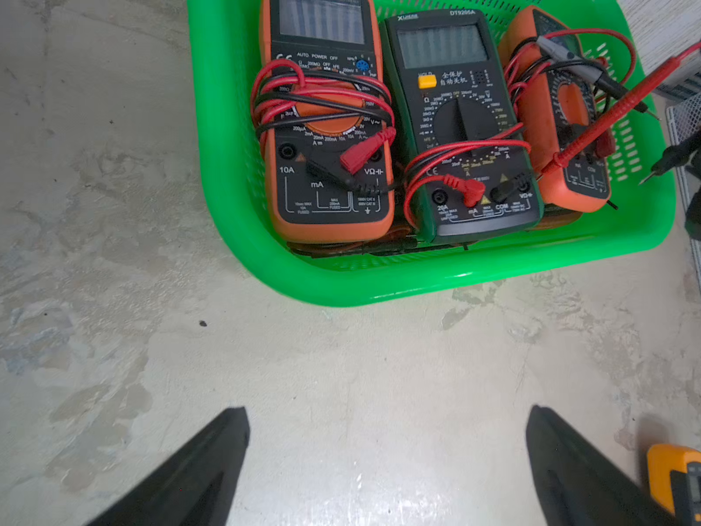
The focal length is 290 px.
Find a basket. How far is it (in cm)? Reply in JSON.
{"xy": [354, 280], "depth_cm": 15.0}
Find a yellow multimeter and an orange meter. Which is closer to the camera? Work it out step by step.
Yellow multimeter: pixel (678, 466), depth ≈ 28.7 cm
Orange meter: pixel (319, 33), depth ≈ 18.7 cm
Comparison: 18.7 < 28.7
Closer to the camera: orange meter
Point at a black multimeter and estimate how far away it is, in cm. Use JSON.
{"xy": [439, 50], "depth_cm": 20.7}
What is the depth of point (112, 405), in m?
0.18
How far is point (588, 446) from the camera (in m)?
0.08
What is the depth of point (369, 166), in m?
0.18
